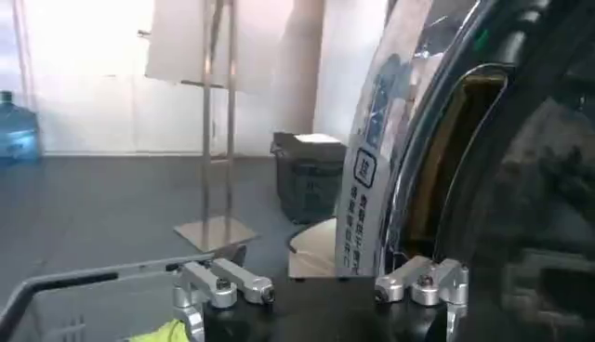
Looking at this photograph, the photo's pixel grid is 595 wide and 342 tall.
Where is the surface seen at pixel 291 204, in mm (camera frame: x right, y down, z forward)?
(-50, 143, 1592)

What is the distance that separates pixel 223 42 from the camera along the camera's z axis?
125.4 centimetres

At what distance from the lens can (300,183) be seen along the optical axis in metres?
1.530

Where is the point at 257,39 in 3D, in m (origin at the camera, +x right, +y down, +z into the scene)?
(-0.191, -0.608, 1.357)

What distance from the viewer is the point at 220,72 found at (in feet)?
4.246

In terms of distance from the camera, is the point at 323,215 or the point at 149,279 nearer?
the point at 149,279

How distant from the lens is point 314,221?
1.648m

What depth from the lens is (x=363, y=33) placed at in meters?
1.508

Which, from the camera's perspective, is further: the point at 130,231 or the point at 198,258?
the point at 130,231

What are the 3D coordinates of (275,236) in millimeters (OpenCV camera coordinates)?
(-123, 286, 1485)

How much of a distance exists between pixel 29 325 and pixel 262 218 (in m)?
1.140

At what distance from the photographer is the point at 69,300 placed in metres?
0.632

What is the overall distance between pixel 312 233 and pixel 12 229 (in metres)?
1.317

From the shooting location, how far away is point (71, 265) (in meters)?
1.100

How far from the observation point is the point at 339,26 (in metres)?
1.708

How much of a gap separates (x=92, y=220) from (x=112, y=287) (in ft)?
3.308

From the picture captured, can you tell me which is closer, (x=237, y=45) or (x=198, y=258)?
(x=198, y=258)

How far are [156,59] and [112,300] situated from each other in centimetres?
87.0

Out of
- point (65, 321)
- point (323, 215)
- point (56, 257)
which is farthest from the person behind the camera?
point (323, 215)

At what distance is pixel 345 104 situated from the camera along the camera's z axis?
1703 millimetres

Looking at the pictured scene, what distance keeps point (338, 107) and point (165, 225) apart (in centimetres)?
112.2

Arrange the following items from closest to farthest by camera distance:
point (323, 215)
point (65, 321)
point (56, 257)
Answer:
point (65, 321) → point (56, 257) → point (323, 215)

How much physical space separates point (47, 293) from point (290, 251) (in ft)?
1.800
